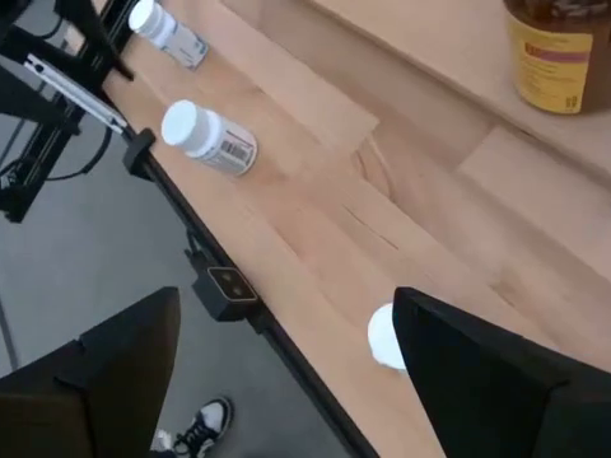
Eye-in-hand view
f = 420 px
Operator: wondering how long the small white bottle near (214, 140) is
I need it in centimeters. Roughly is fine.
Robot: About 10cm
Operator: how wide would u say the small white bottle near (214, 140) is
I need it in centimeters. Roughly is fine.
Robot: About 4cm
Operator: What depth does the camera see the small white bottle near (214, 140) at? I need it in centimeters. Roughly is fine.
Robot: About 38cm
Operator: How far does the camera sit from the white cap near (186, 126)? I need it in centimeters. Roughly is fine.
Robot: About 37cm
